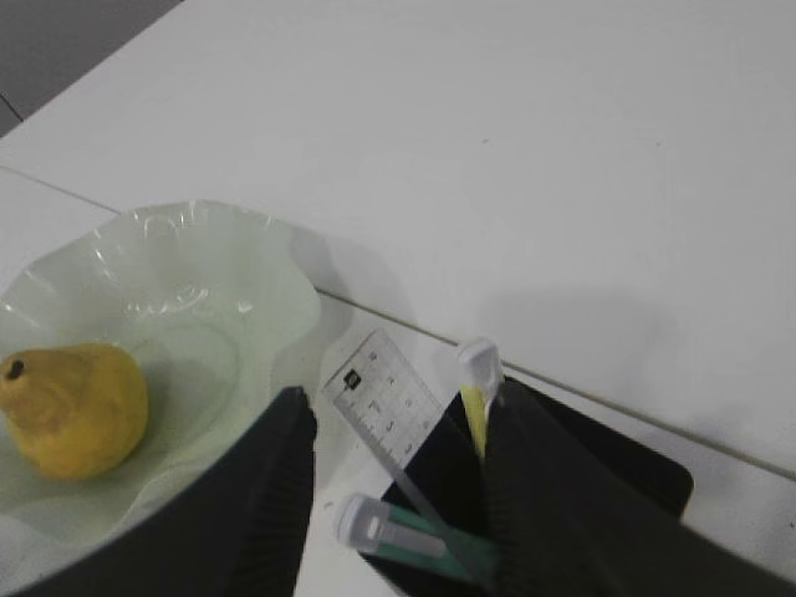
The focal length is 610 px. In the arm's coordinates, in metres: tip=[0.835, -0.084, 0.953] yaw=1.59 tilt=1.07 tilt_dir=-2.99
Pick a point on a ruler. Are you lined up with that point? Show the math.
Ruler: pixel (377, 391)
Going straight down, the gripper lands at: (455, 516)
Error right in the image ≈ -0.017 m
Error up in the image ≈ 0.030 m
Image right, in the arm's axes = (cos(yaw), sin(yaw)) = (cos(1.59), sin(1.59)) = (-0.019, 1.000)
Image up, in the arm's axes = (-sin(yaw), cos(yaw)) = (-1.000, -0.019)
Move = error right · image right + error up · image up = -0.017 · (-0.019, 1.000) + 0.030 · (-1.000, -0.019) = (-0.030, -0.018) m
New position = tip + move = (0.835, -0.084) + (-0.030, -0.018) = (0.805, -0.102) m
Length of the move = √((-0.030)² + (-0.018)²) = 0.035 m
Lined up (within 0.02 m)? 0.035 ≥ 0.02, so no
